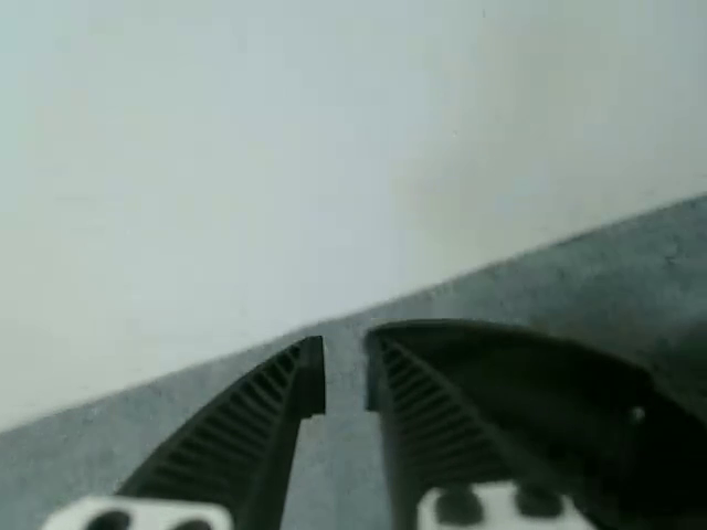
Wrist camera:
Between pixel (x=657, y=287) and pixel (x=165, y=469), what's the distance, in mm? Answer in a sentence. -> Pixel (x=657, y=287) and pixel (x=165, y=469) are 291 mm apart.
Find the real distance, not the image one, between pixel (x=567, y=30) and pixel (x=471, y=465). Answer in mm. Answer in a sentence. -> Pixel (x=567, y=30) and pixel (x=471, y=465) are 241 mm apart.
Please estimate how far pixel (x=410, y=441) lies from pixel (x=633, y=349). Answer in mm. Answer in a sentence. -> Measured point to point, pixel (x=410, y=441) and pixel (x=633, y=349) are 228 mm apart.
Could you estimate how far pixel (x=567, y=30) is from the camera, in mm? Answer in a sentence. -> The depth of pixel (x=567, y=30) is 250 mm.
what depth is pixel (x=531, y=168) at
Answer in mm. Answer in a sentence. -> From where the picture was taken, pixel (x=531, y=168) is about 304 mm away.
